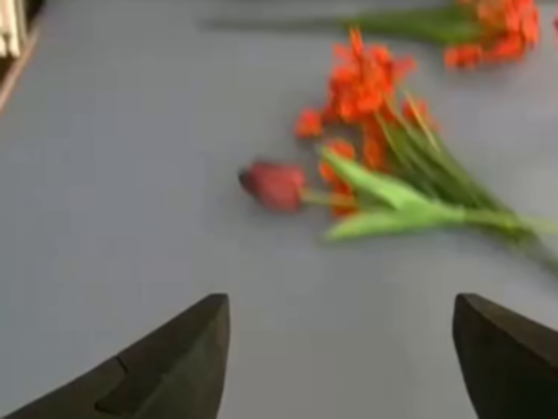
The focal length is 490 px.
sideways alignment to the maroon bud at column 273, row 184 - Left: 3.5 cm
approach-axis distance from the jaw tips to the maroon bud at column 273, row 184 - 23.3 cm
